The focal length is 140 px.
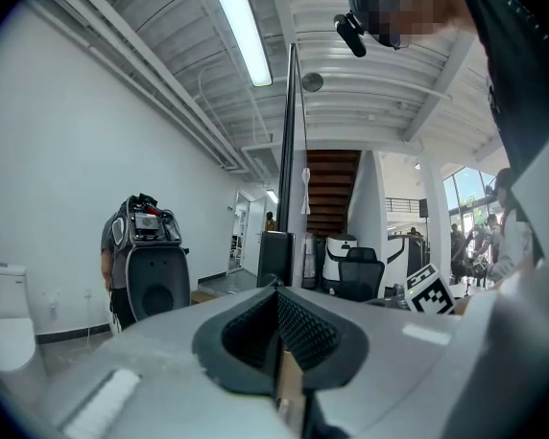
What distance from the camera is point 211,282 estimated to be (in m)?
2.57

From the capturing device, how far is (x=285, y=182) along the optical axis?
0.19 m

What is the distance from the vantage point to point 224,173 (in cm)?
301.2

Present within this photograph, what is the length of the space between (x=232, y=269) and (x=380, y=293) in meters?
3.06

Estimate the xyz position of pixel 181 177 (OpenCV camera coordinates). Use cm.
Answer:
(-141.0, -62.9, 192.3)

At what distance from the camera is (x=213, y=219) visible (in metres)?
2.77

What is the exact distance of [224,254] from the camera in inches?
126.27

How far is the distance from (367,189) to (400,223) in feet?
12.38

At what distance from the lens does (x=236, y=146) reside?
7.882 ft

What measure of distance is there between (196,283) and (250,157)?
2497mm

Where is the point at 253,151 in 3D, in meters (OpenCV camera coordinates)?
(-0.366, -1.213, 2.421)

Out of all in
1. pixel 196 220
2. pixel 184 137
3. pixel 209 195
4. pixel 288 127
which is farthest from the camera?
pixel 209 195

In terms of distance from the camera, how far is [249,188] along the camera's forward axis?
3825mm

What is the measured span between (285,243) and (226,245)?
11.083 feet

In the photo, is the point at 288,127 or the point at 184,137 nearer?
the point at 288,127

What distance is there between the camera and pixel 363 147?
6.091ft

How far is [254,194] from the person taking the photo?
12.785 ft

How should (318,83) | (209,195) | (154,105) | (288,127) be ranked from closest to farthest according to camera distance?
(288,127), (318,83), (154,105), (209,195)

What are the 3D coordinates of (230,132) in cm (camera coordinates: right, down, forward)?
(-75.7, -151.5, 222.0)

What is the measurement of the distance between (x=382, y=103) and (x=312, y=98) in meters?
0.92

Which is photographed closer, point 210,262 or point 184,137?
point 184,137

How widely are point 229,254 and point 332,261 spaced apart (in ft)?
7.47

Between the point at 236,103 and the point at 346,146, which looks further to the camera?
the point at 346,146
